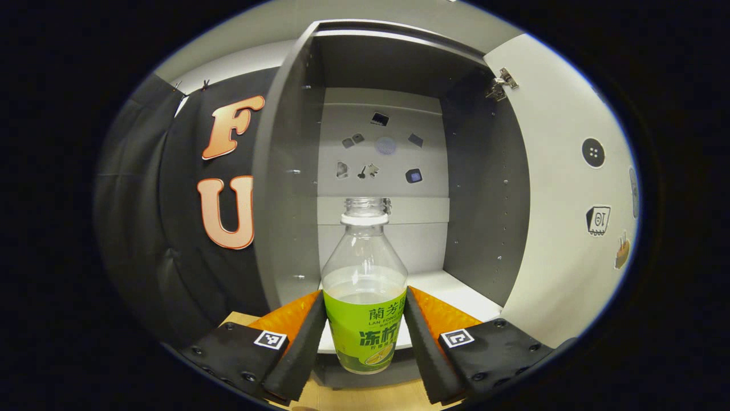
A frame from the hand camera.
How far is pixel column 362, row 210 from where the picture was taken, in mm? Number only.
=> 114
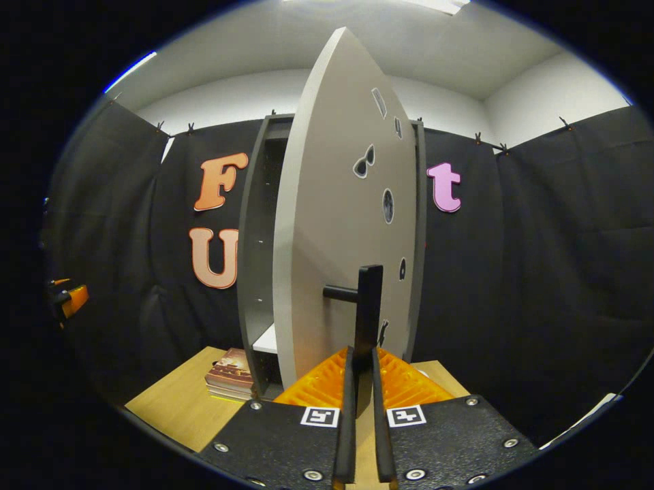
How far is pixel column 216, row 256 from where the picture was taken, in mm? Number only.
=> 1007
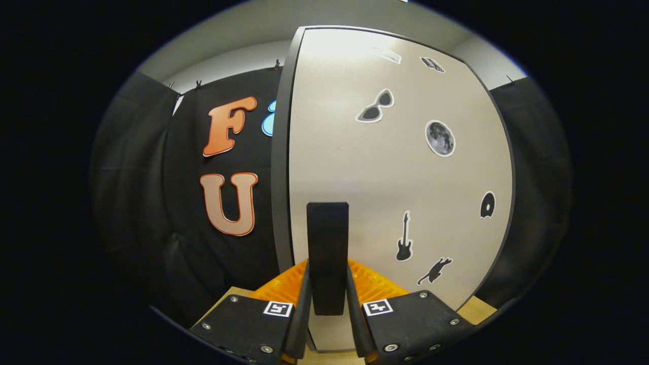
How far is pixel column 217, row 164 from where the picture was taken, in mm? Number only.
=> 678
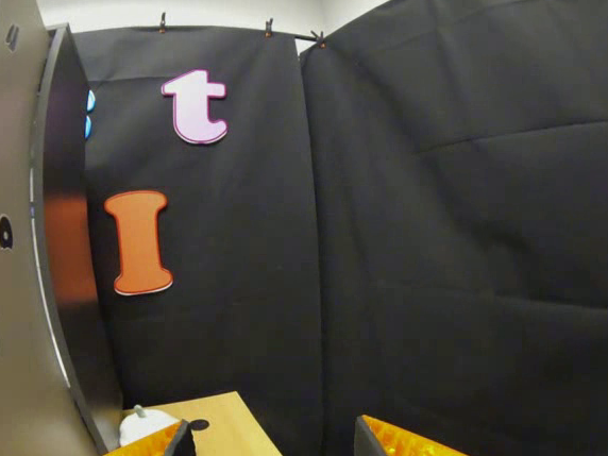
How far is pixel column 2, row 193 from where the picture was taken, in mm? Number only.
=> 265
